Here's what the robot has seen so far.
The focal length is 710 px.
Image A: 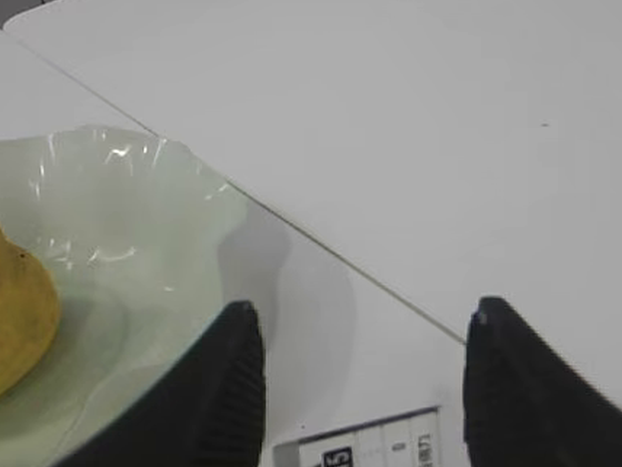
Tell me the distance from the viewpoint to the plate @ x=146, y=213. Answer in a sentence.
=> From where the picture was taken, the plate @ x=146, y=213 is about 39cm away.
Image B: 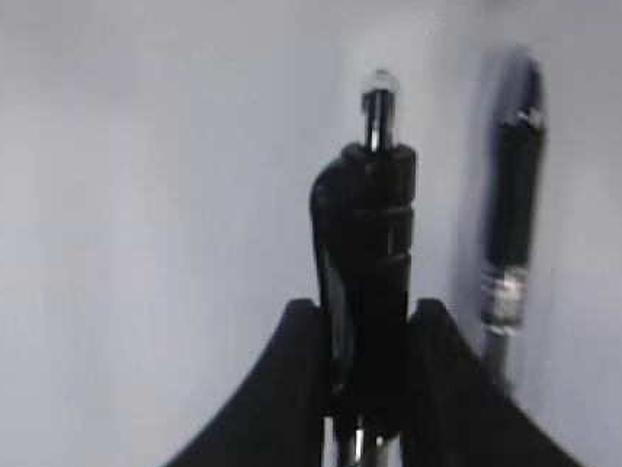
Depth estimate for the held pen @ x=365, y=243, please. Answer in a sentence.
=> The distance between the lens and the held pen @ x=365, y=243 is 10cm.
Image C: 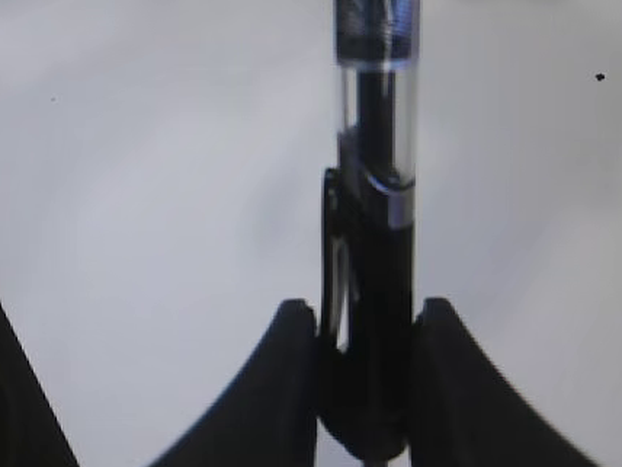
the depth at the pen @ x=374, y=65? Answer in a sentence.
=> The pen @ x=374, y=65 sits 10cm from the camera.
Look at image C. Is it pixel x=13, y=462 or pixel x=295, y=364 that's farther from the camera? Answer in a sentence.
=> Between pixel x=13, y=462 and pixel x=295, y=364, the more distant from the lens is pixel x=13, y=462.
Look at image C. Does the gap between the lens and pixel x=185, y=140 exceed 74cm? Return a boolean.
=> False
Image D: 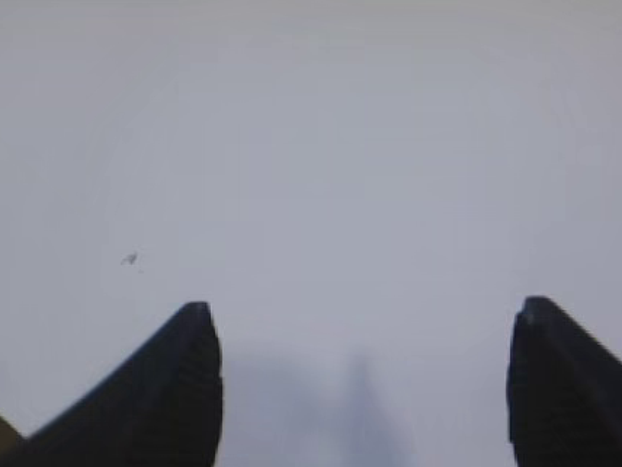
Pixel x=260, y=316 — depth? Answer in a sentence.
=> From the viewpoint of this photo, pixel x=260, y=316 is 35cm away.
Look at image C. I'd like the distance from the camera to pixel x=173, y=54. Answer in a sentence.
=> Along the camera's viewing axis, pixel x=173, y=54 is 41cm out.
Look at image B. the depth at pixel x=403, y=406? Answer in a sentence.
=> Looking through the camera, pixel x=403, y=406 is about 11cm away.
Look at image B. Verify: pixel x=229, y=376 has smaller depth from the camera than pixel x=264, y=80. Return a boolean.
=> False
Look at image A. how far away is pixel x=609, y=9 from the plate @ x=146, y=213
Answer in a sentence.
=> The plate @ x=146, y=213 and pixel x=609, y=9 sit about 41cm from each other.
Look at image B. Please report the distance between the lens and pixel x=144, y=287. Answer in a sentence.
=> Pixel x=144, y=287 has a depth from the camera of 20cm.
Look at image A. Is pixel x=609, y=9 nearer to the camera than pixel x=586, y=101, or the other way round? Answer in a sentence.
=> Between pixel x=586, y=101 and pixel x=609, y=9, the one that comes first in depth is pixel x=586, y=101.
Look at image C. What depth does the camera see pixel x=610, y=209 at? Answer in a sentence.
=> The distance between the lens and pixel x=610, y=209 is 39cm.
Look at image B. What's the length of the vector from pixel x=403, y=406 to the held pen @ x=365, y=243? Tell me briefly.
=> Straight-line distance, pixel x=403, y=406 to the held pen @ x=365, y=243: 3cm.
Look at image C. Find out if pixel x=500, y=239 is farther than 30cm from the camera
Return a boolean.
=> True
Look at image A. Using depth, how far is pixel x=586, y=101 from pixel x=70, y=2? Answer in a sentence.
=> distance from pixel x=586, y=101 to pixel x=70, y=2 is roughly 53cm
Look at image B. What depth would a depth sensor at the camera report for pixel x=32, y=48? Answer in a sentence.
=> Pixel x=32, y=48 sits 18cm from the camera.
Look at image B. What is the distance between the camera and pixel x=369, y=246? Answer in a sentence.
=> Relative to the camera, pixel x=369, y=246 sits at a depth of 10cm.
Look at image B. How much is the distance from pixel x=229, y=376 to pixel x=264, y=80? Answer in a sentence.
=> Going straight from pixel x=229, y=376 to pixel x=264, y=80 covers 8cm.
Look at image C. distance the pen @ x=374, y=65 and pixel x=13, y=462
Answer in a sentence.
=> The 3D distance between the pen @ x=374, y=65 and pixel x=13, y=462 comes to 47cm.
